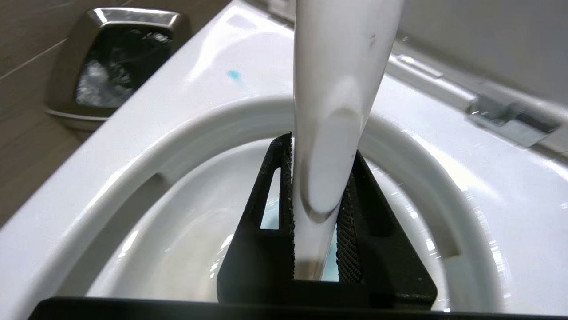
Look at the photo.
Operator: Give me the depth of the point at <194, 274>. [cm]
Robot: 30.6 centimetres
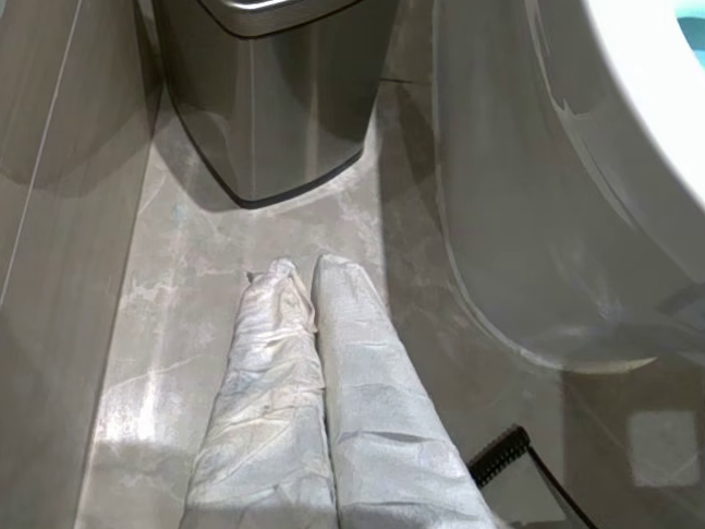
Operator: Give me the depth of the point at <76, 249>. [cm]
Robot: 59.3 centimetres
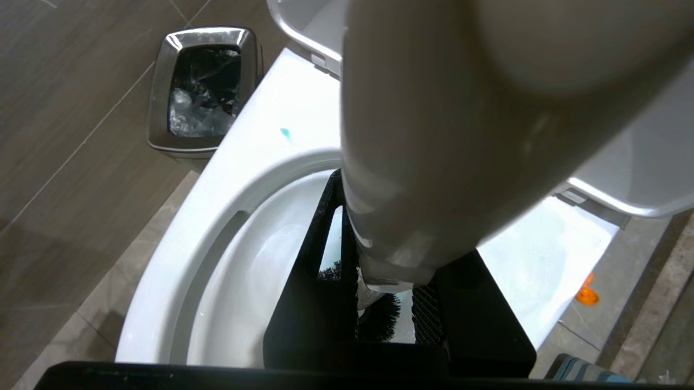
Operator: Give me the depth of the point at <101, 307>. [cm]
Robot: 80.8 centimetres
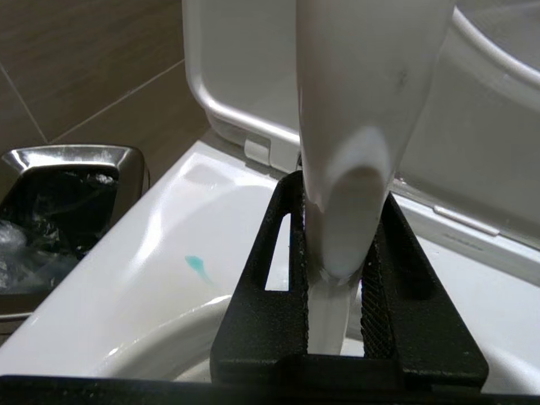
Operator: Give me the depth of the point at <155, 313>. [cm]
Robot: 20.3 centimetres
